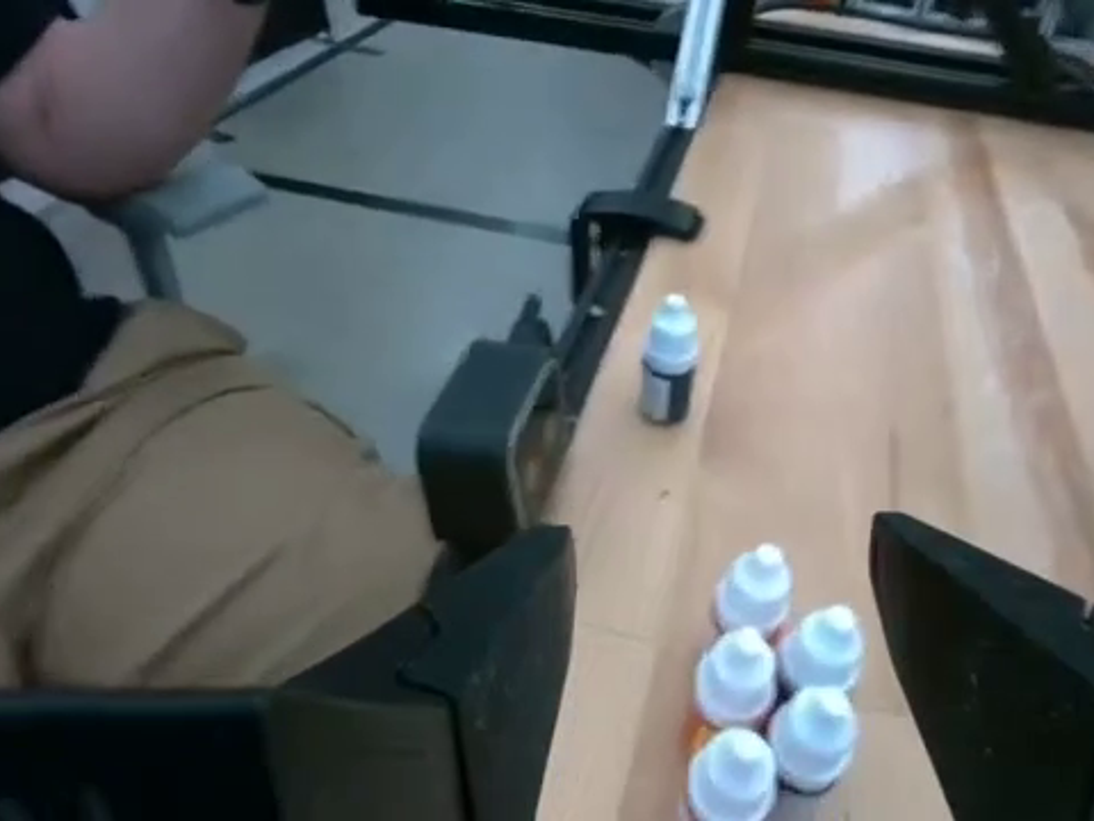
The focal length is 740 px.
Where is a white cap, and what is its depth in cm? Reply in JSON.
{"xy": [730, 771], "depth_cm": 14.4}
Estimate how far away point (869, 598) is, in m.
0.222
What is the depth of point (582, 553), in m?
0.224
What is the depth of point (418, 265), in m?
1.634
